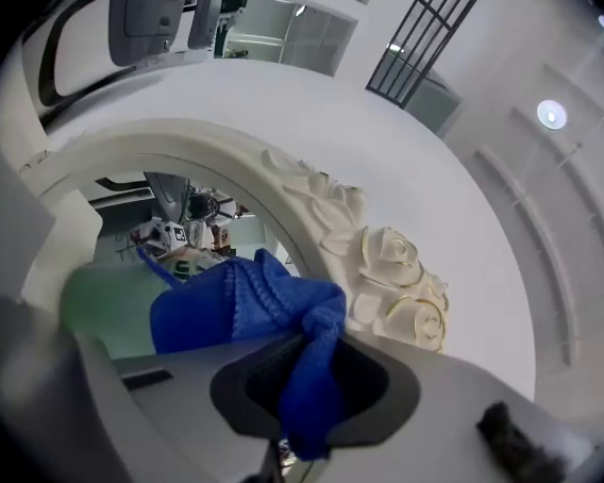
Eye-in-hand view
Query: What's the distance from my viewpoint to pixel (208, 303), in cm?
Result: Close to 10 cm.
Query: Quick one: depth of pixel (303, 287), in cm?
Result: Roughly 11 cm from the viewpoint.
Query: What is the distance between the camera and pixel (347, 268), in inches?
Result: About 4 in from the camera.
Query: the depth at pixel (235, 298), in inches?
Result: Close to 4 in.
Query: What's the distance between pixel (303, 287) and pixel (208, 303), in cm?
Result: Straight line: 7 cm.
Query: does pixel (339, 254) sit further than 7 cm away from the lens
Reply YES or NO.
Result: YES
